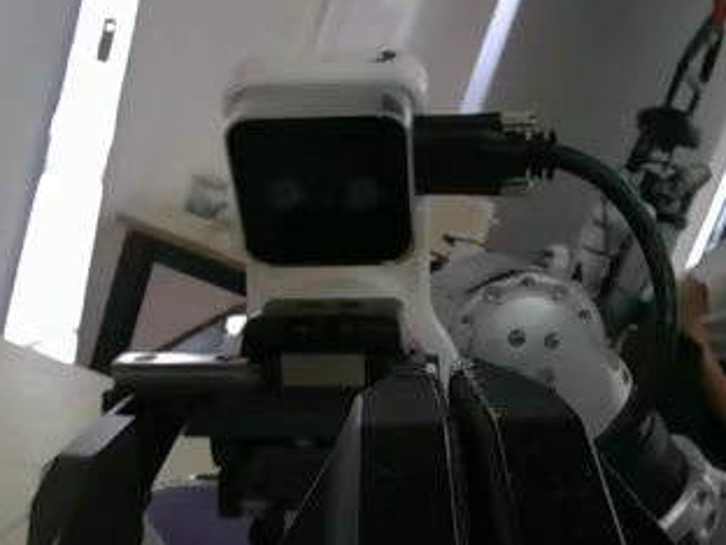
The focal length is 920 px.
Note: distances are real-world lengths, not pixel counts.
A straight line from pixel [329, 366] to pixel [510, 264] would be 11.5 cm long.
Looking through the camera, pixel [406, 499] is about 6.7 cm away.
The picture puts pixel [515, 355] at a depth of 29.5 cm.
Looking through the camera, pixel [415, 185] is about 21.0 cm away.
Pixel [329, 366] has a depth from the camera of 20.7 cm.
